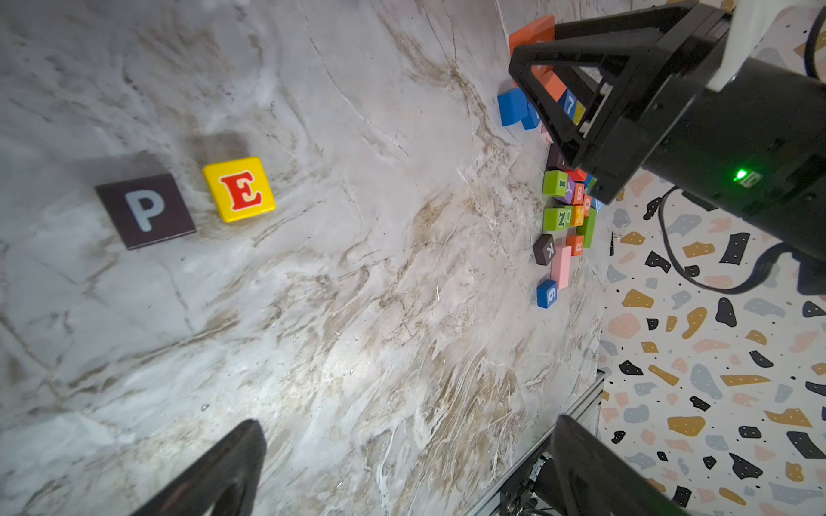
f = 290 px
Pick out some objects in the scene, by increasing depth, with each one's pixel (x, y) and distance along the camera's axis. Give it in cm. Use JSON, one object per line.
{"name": "yellow letter block", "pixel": [240, 189], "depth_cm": 16.0}
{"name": "green letter block", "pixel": [558, 219], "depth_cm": 38.8}
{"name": "blue block", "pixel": [547, 292], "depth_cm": 41.1}
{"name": "pink block", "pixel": [559, 272], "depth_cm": 42.5}

